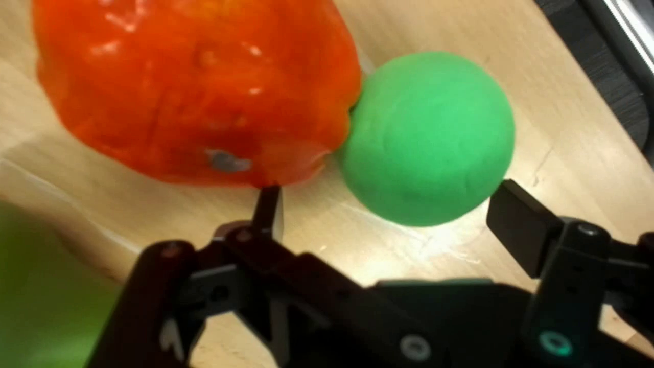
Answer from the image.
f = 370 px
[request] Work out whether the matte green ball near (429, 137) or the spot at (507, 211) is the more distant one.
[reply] spot at (507, 211)
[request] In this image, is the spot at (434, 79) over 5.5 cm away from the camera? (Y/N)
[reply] Y
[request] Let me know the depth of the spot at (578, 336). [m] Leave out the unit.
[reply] 0.069
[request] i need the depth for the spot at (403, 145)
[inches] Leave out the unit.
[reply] 4.7
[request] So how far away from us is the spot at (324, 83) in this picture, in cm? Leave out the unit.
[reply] 10.7
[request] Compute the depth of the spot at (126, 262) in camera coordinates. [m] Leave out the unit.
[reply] 0.160
